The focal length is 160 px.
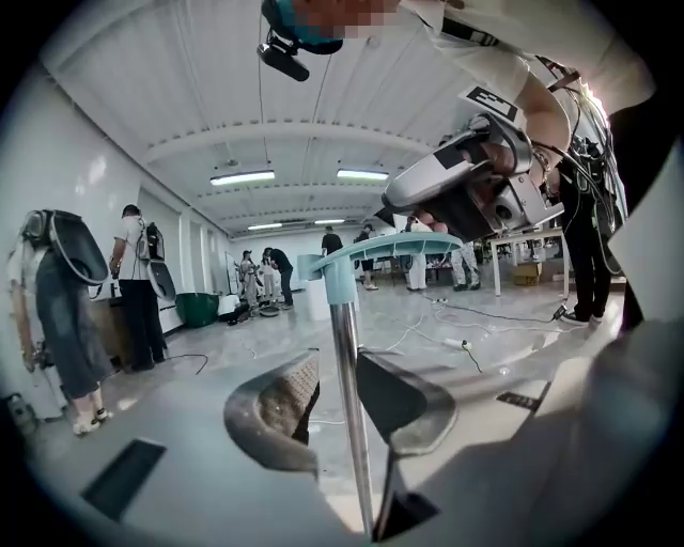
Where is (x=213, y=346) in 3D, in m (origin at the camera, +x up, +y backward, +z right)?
(-0.901, -1.533, -1.546)

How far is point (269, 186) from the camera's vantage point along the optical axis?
339.9 centimetres

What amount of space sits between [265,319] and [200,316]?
4.286 ft

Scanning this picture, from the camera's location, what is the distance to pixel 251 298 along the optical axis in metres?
4.144

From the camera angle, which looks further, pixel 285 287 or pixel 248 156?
pixel 285 287

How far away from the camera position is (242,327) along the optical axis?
2269mm

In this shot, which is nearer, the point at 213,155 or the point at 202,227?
the point at 213,155

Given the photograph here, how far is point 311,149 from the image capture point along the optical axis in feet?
8.218

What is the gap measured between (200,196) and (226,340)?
3.344 m

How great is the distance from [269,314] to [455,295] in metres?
3.254

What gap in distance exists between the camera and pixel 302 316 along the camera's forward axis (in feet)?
8.441

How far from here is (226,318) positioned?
2695mm

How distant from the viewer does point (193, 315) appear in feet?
7.531

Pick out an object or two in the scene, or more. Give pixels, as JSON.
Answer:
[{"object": "teal pan", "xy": [402, 247]}]

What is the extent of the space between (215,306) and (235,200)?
265.1 centimetres

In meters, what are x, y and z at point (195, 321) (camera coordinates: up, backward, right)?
(-0.910, -2.303, -2.714)

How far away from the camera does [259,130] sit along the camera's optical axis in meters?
1.683

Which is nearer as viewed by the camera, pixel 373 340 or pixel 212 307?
pixel 373 340
